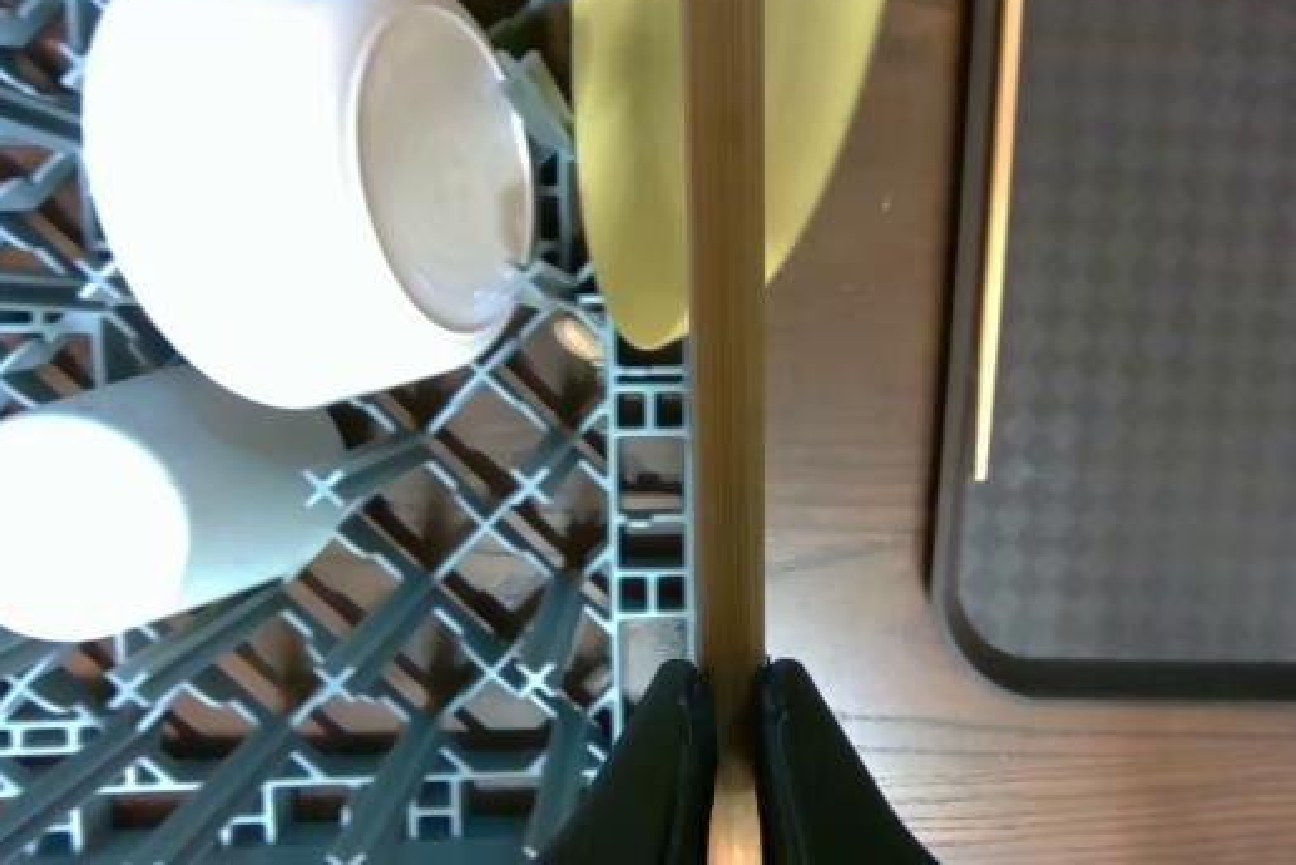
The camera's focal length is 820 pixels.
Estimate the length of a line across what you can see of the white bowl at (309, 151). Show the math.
Actual span ≈ 10.4 cm
Edge pixels: (91, 185), (532, 185)
Apparent span = 532 - 91 = 441 px
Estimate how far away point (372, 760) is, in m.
0.304
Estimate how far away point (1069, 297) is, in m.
0.311
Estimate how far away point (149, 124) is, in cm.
16.1
